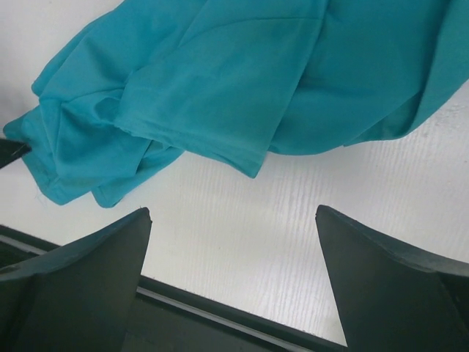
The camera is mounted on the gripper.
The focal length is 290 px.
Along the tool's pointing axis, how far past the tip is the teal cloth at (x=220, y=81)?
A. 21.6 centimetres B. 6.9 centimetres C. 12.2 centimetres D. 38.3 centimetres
C. 12.2 centimetres
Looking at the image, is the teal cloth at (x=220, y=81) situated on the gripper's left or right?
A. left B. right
A. left
